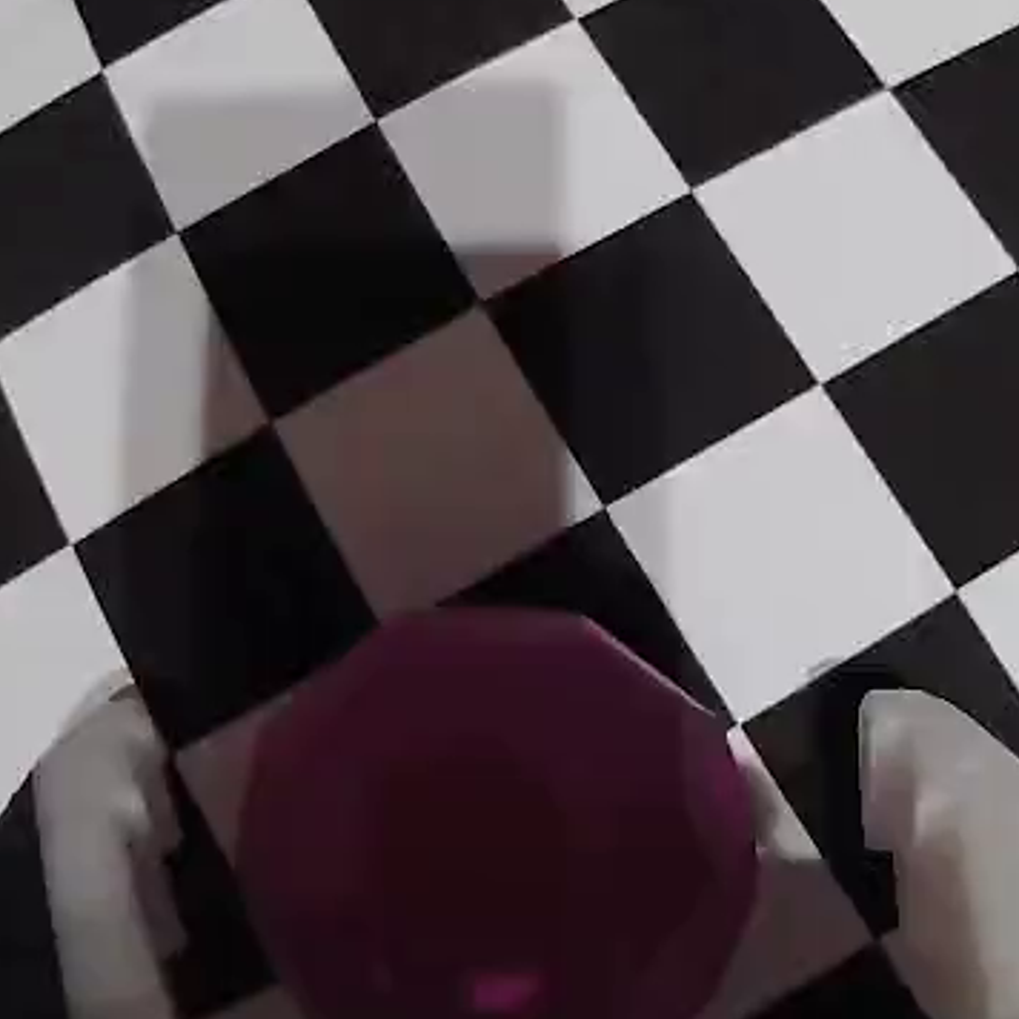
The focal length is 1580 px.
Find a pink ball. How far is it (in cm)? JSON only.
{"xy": [502, 860], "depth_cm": 8.9}
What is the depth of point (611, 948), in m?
0.090
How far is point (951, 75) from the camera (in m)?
0.137
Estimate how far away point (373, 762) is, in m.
0.091
